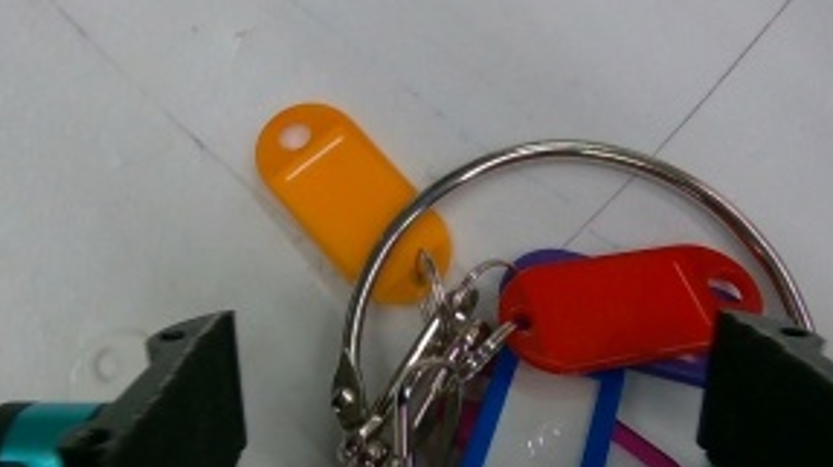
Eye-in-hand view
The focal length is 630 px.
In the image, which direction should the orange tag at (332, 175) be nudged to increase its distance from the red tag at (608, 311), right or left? left
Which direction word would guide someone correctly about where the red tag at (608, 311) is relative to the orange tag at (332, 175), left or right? right
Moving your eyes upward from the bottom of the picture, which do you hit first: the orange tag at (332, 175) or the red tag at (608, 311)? the red tag
